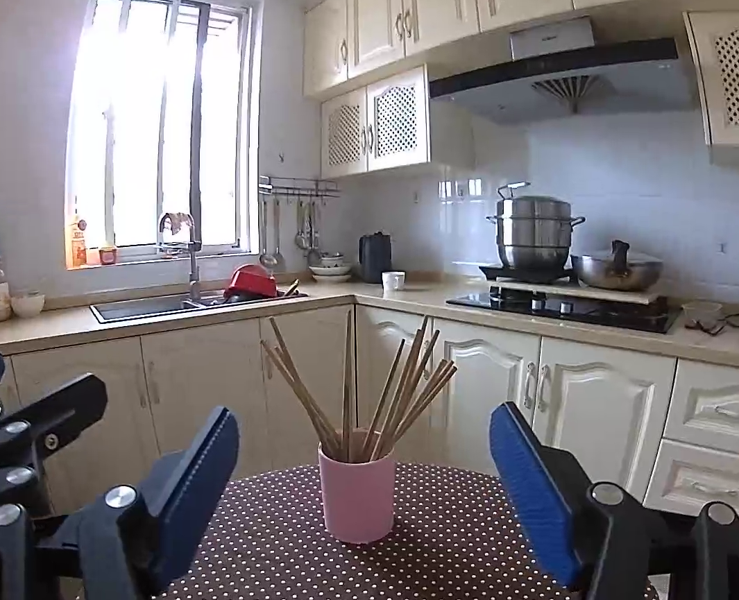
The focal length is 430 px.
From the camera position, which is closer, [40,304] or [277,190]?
[40,304]

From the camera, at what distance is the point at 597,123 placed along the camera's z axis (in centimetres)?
141.8

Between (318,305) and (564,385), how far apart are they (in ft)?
3.034

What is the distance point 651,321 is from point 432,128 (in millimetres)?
1143

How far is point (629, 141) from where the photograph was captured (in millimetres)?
1332

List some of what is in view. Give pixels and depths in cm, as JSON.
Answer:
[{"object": "cup", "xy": [357, 499], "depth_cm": 40.8}]

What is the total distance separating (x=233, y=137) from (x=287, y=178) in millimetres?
358

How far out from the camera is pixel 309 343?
1.600m

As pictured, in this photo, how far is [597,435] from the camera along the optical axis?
1.029m

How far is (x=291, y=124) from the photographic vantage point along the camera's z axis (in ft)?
6.841

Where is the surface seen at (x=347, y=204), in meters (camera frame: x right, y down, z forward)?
(-0.124, -0.533, 2.360)

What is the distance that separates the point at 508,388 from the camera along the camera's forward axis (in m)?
1.242

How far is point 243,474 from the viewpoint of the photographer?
1457mm

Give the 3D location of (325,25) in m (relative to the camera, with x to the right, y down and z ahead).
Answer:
(-0.228, -1.441, 1.906)

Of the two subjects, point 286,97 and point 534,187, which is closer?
point 534,187

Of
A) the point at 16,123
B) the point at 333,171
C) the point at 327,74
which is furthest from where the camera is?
the point at 333,171

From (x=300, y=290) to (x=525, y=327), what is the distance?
3.287 feet

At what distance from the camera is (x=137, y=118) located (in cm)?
163.1
